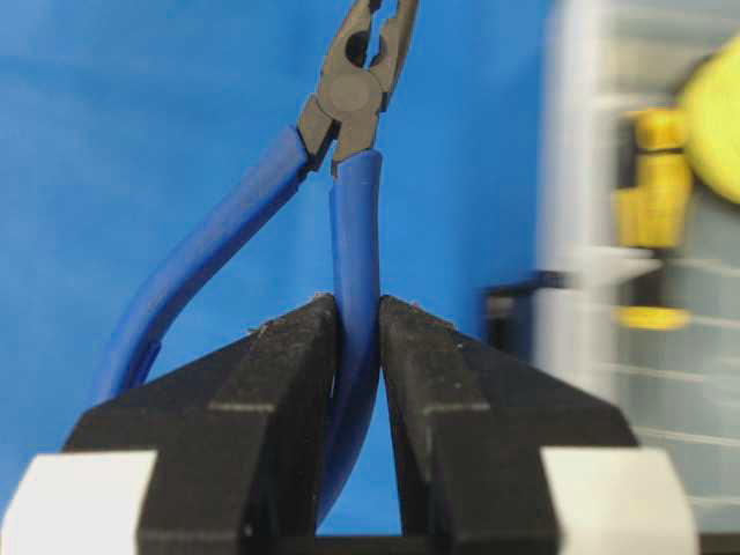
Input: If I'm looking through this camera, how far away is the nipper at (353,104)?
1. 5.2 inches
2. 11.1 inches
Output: 1. 5.2 inches
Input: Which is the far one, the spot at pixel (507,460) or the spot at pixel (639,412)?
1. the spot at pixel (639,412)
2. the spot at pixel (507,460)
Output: 1. the spot at pixel (639,412)
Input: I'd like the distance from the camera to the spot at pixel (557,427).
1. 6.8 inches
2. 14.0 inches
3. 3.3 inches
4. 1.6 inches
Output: 3. 3.3 inches
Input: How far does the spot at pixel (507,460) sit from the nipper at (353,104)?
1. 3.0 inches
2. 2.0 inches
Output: 1. 3.0 inches
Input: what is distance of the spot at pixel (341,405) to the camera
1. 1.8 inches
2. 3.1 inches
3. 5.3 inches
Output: 3. 5.3 inches
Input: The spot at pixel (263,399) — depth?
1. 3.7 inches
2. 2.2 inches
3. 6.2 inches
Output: 1. 3.7 inches
